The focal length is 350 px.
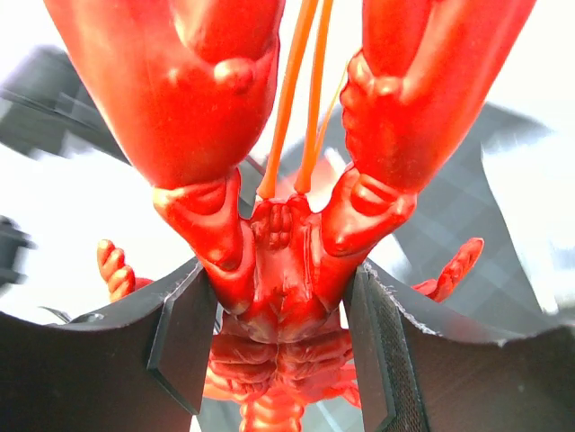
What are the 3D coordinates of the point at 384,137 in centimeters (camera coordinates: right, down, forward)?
(2.4, -2.0, 8.8)

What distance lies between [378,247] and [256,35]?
60.1 centimetres

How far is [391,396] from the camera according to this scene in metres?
0.084

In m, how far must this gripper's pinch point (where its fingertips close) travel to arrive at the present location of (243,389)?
0.062

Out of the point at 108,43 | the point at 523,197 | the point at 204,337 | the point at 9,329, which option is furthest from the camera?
the point at 523,197

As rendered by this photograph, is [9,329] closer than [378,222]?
Yes

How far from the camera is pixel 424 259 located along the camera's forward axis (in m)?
0.595

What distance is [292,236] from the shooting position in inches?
4.90

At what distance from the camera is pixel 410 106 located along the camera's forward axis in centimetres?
8.1

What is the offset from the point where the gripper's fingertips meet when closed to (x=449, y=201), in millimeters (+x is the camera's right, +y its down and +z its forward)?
(294, -44, 485)

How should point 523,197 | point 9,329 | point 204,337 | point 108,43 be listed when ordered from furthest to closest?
point 523,197, point 204,337, point 108,43, point 9,329

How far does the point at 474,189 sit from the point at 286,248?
607 millimetres

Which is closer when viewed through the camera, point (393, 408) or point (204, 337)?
point (393, 408)

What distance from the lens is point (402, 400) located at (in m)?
0.076

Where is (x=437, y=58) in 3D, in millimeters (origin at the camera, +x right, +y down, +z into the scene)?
(32, -34, 75)

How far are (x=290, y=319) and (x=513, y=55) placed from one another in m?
0.708

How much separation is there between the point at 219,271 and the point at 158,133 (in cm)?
5.0

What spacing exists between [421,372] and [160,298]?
63mm

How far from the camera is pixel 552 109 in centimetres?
62.7

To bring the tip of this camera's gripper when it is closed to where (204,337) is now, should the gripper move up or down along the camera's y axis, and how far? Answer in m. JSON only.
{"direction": "down", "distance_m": 0.023}

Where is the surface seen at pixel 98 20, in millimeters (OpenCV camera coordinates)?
(-36, -37, 66)

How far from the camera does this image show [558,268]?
506mm

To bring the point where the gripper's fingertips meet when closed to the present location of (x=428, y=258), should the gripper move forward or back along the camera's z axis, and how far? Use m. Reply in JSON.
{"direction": "forward", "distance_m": 0.444}

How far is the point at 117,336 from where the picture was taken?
61 millimetres

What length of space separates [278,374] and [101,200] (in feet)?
2.264

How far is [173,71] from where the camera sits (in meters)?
0.072

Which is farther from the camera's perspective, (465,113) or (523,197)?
(523,197)
